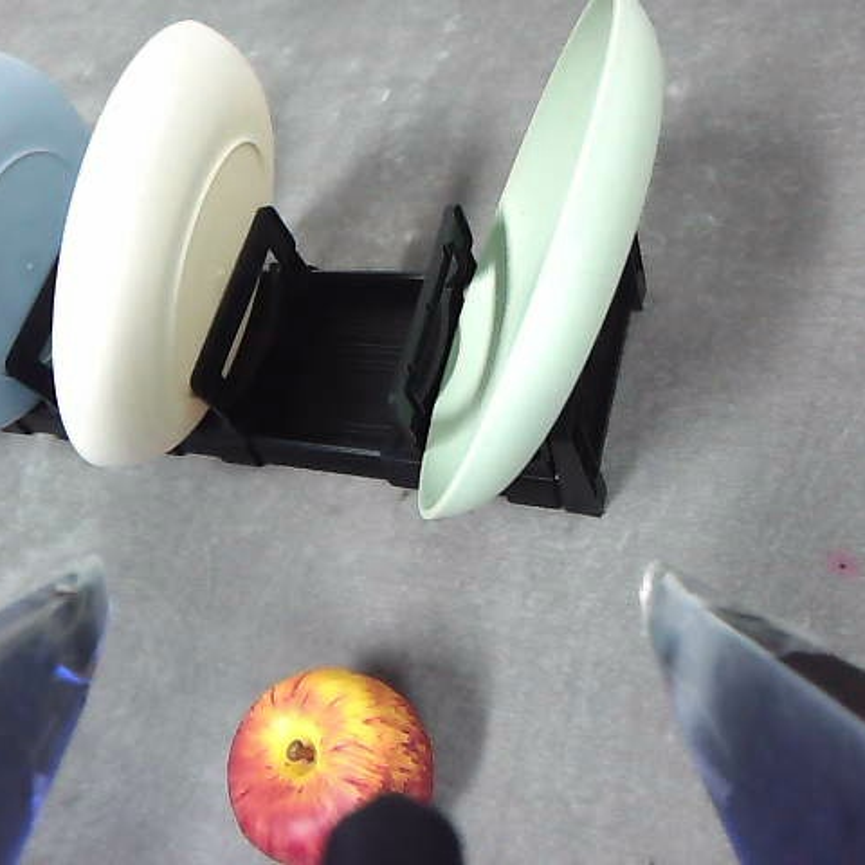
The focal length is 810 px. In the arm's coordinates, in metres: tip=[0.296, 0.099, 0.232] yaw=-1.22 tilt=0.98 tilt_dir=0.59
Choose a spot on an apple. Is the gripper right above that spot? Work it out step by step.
Apple: pixel (325, 759)
Where the gripper would land: (565, 792)
Error right in the picture ≈ -0.074 m
Error up in the picture ≈ 0.005 m
Picture right, in the arm's axes = (cos(yaw), sin(yaw)) = (cos(-1.22), sin(-1.22)) = (0.344, -0.939)
Picture up, in the arm's axes = (-sin(yaw), cos(yaw)) = (0.939, 0.344)
Move = error right × picture right + error up × picture up = -0.074 × (0.344, -0.939) + 0.005 × (0.939, 0.344) = (-0.021, 0.071) m
New position = tip + move = (0.296, 0.099) + (-0.021, 0.071) = (0.275, 0.170) m
Distance to move = √((-0.021)² + 0.071²) = 0.074 m
Lined up (within 0.02 m)? 0.074 ≥ 0.02, so no
